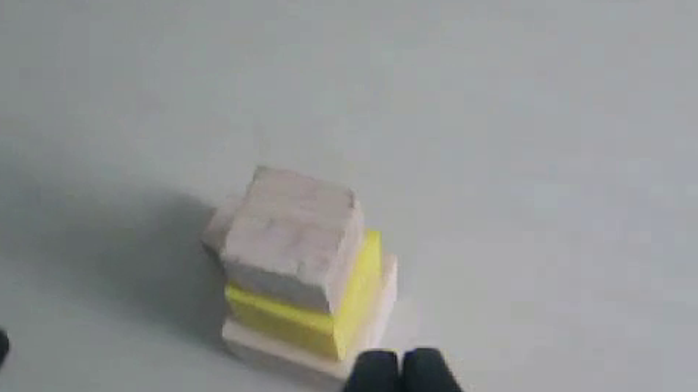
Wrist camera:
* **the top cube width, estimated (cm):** 5.9
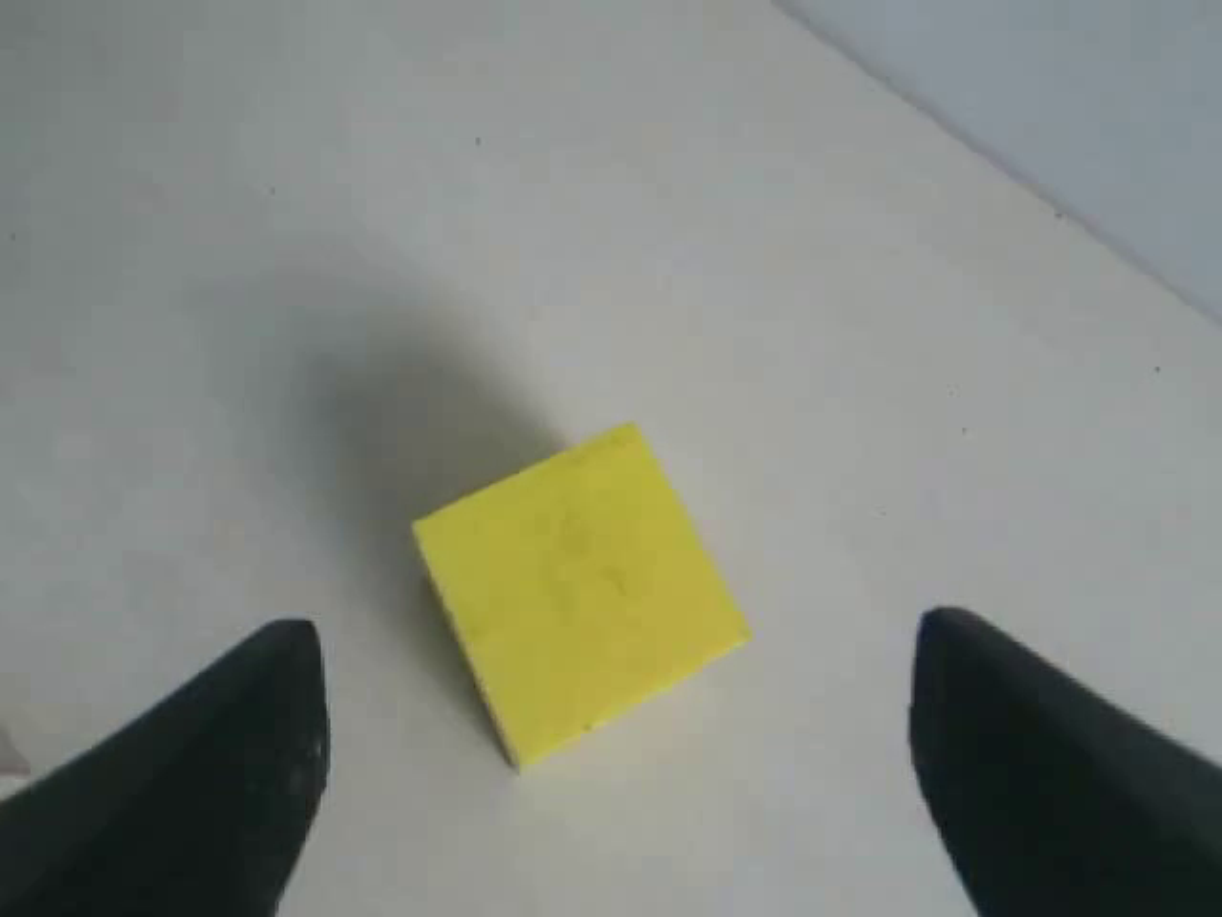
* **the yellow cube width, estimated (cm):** 5.8
